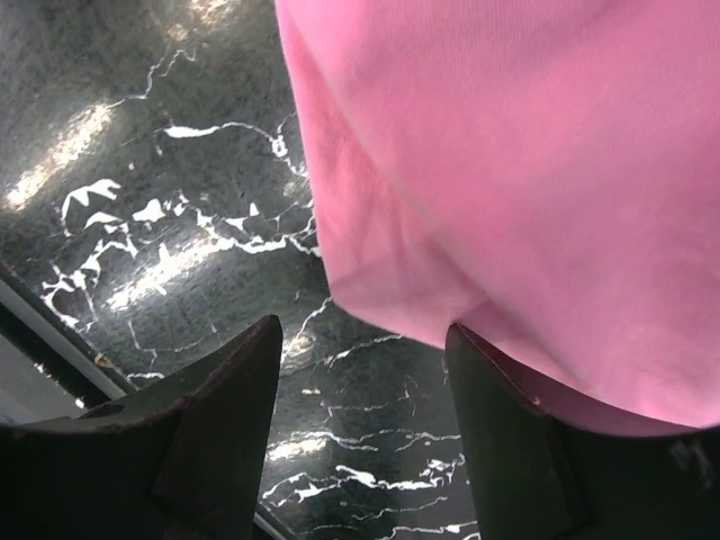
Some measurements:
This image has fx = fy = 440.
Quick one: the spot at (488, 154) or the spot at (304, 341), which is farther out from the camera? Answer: The spot at (304, 341)
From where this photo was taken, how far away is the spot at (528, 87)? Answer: 10.8 cm
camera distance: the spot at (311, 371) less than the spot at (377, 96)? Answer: No
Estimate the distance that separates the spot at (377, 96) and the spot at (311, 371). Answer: 12.0 cm
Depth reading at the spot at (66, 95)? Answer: 14.5 cm
